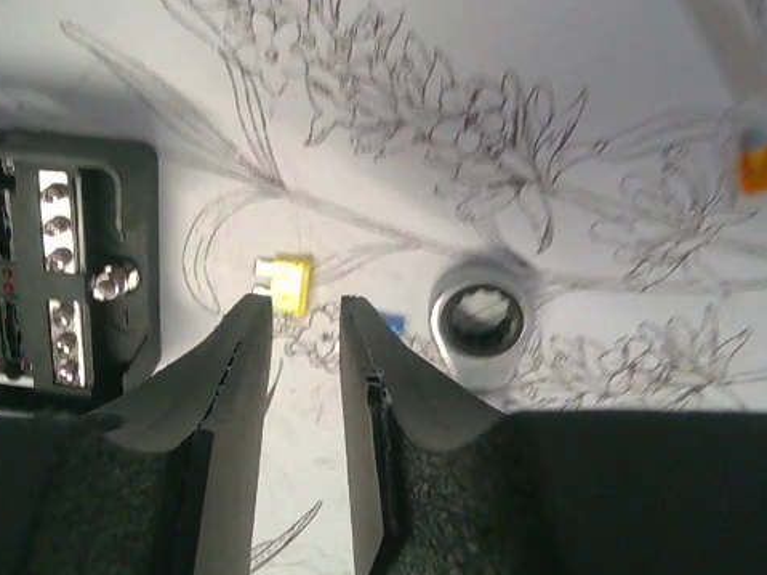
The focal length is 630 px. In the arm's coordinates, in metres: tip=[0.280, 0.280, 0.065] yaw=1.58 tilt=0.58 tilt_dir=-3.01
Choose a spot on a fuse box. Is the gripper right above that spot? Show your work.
Fuse box: pixel (23, 260)
Spot straight below the gripper: (311, 235)
Offset right in the picture ~ -0.084 m
Offset up in the picture ~ -0.001 m
Picture right, in the arm's axes = (cos(yaw), sin(yaw)) = (cos(1.58), sin(1.58)) = (-0.009, 1.000)
Picture up, in the arm's axes = (-sin(yaw), cos(yaw)) = (-1.000, -0.009)
Move = offset right * picture right + offset up * picture up = -0.084 * (-0.009, 1.000) + (-0.001) * (-1.000, -0.009) = (0.002, -0.084) m
Target = tip + move = (0.280, 0.280) + (0.002, -0.084) = (0.282, 0.196) m
Length of the move = sqrt(0.002**2 + (-0.084)**2) = 0.084 m
Lined up (within 0.02 m)? 0.084 >= 0.02, so no
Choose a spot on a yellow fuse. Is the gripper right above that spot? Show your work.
Yellow fuse: pixel (285, 273)
Spot straight below the gripper: (311, 235)
Offset right in the picture ~ -0.008 m
Offset up in the picture ~ -0.013 m
Picture right, in the arm's axes = (cos(yaw), sin(yaw)) = (cos(1.58), sin(1.58)) = (-0.009, 1.000)
Picture up, in the arm's axes = (-sin(yaw), cos(yaw)) = (-1.000, -0.009)
Move = offset right * picture right + offset up * picture up = -0.008 * (-0.009, 1.000) + (-0.013) * (-1.000, -0.009) = (0.013, -0.008) m
Target = tip + move = (0.280, 0.280) + (0.013, -0.008) = (0.293, 0.272) m
Length of the move = sqrt(0.013**2 + (-0.008)**2) = 0.015 m
Lined up (within 0.02 m)? 0.015 < 0.02, so yes
